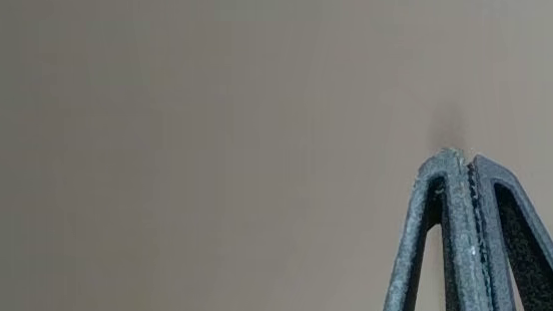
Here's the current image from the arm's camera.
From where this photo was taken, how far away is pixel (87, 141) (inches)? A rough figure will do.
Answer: 18
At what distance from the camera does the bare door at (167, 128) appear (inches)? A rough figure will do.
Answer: 18
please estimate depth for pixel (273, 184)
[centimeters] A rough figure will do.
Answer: 49
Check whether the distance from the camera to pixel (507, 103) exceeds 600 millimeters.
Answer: No
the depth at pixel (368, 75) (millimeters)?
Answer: 437
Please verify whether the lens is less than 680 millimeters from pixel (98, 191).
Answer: Yes
